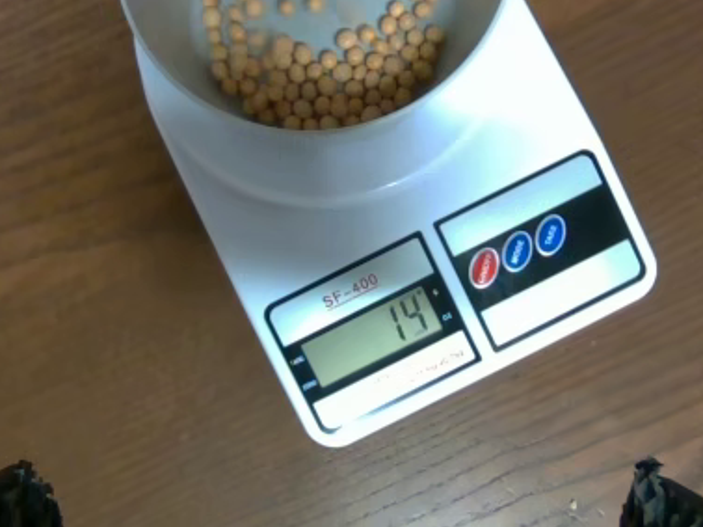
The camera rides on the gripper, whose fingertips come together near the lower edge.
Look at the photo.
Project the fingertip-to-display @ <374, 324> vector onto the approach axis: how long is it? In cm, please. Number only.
13.3

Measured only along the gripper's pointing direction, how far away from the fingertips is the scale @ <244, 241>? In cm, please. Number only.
14.7

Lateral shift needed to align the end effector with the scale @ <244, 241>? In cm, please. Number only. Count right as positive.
-3.7

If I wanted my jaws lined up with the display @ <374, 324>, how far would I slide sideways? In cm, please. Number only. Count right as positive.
1.3

